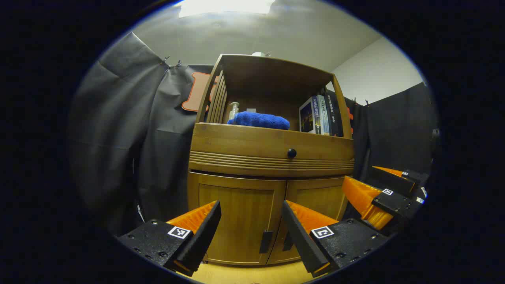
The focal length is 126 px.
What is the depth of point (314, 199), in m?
0.326
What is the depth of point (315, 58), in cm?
118.0
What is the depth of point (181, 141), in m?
0.666
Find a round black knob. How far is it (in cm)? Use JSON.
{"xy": [291, 153], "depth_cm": 32.6}
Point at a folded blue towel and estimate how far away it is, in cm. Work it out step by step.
Position in the image: (260, 120)
Opposite edges: (234, 117), (289, 123)
Span in pixels = sqrt((289 - 234)^2 + (123 - 117)^2) = 55 px
Actual span ≈ 17.8 cm
Distance from the camera = focal length * actual span / span in pixels = 126 * 17.8 / 55 = 40.8 cm
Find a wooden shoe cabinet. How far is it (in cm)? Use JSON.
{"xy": [272, 151], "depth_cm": 33.6}
